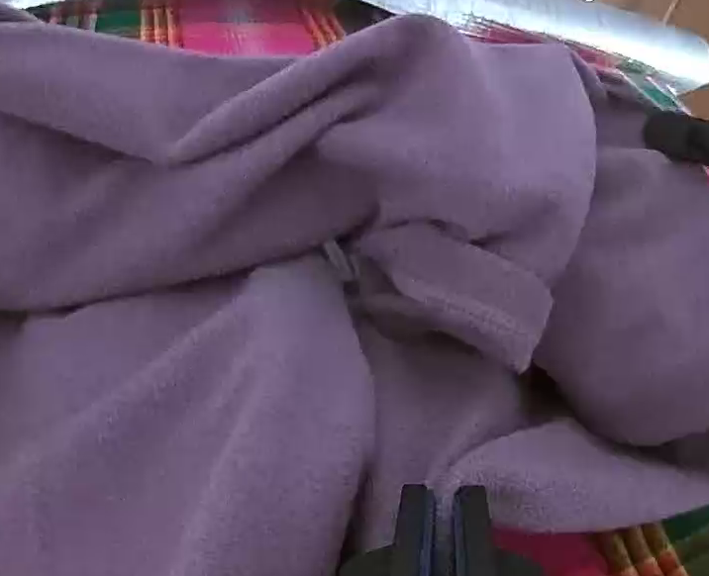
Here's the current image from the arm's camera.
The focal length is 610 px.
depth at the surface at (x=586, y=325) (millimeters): 178
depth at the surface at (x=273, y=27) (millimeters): 445
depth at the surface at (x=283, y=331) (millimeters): 165
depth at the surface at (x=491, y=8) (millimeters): 498
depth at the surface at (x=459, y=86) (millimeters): 171
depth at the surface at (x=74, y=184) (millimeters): 186
